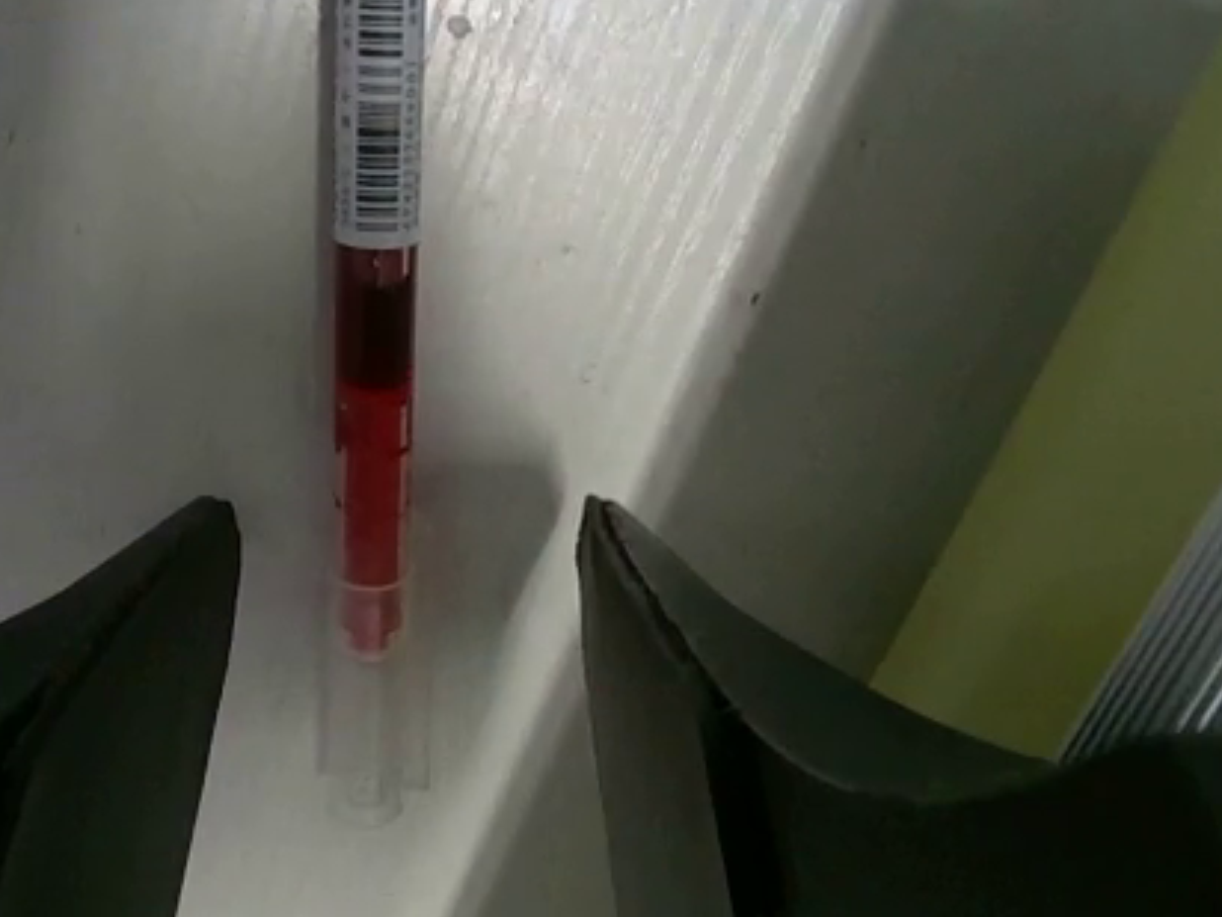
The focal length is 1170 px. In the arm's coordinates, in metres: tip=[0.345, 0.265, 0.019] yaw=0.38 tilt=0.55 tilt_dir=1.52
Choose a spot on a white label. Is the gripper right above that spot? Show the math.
White label: at (378, 4)
Where the gripper would land: (405, 523)
Gap right in the picture ≈ -0.003 m
Gap up in the picture ≈ 0.064 m
Picture right, in the arm's axes = (cos(yaw), sin(yaw)) = (cos(0.38), sin(0.38)) = (0.929, 0.371)
Picture up, in the arm's axes = (-sin(yaw), cos(yaw)) = (-0.371, 0.929)
Move = gap right × picture right + gap up × picture up = -0.003 × (0.929, 0.371) + 0.064 × (-0.371, 0.929) = (-0.027, 0.058) m
Target = tip + move = (0.345, 0.265) + (-0.027, 0.058) = (0.318, 0.323) m
Distance to move = √((-0.027)² + 0.058²) = 0.064 m
Lined up (within 0.02 m)? 0.064 ≥ 0.02, so no
